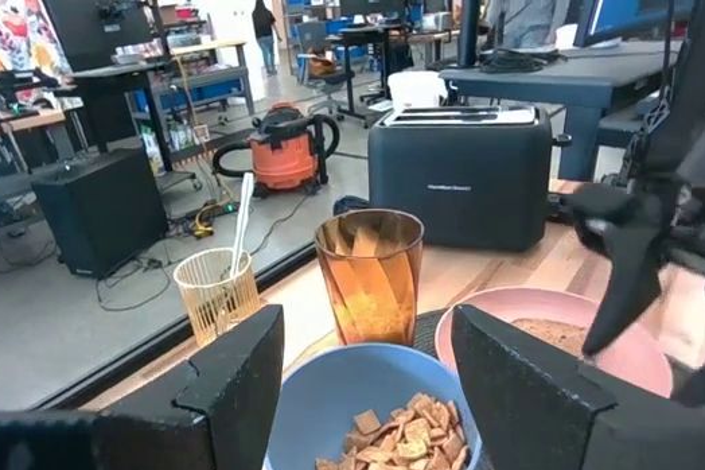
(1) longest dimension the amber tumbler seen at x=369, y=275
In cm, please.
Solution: 11.7 cm
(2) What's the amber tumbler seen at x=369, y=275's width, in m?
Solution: 0.077 m
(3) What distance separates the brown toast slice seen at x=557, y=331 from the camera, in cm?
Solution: 45.0 cm
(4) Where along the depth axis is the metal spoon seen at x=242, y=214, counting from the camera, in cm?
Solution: 47.6 cm
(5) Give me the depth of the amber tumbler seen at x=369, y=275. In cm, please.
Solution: 34.1 cm
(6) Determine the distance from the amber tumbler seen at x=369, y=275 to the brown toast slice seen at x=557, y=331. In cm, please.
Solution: 24.2 cm
